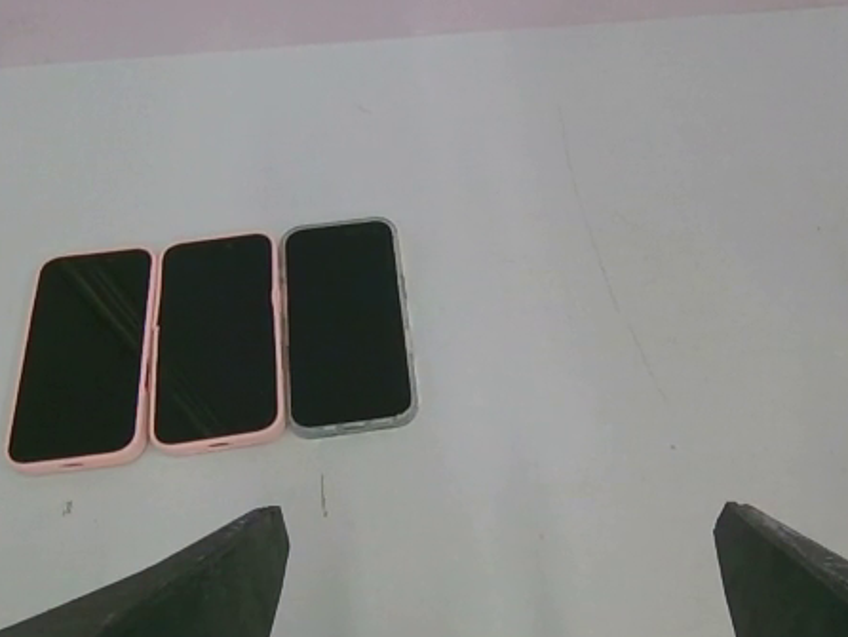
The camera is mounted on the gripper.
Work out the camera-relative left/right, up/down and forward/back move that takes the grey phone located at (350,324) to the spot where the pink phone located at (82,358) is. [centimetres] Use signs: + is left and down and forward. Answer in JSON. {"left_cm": 15.7, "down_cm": 2.2, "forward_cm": -1.6}
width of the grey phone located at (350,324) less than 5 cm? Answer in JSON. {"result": false}
